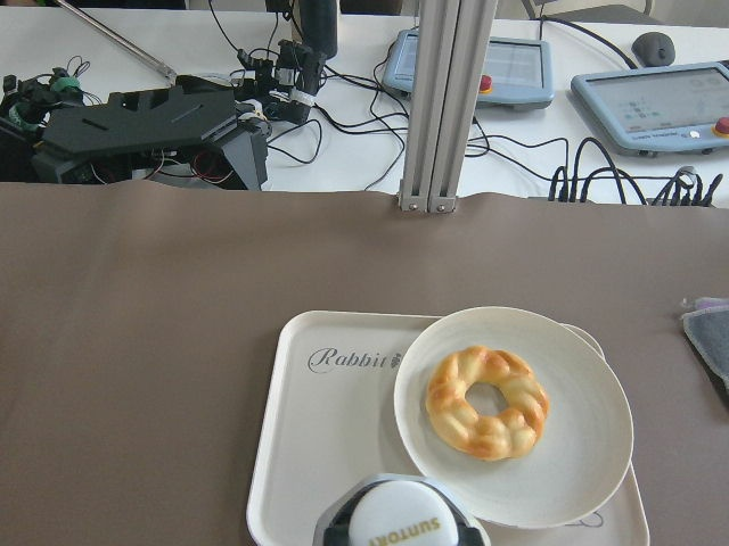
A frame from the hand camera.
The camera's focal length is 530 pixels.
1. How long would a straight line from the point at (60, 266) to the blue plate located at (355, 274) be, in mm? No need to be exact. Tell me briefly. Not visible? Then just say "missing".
missing
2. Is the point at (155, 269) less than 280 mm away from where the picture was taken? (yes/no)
no
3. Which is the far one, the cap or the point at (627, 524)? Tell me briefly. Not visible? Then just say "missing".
The point at (627, 524), I'd say.
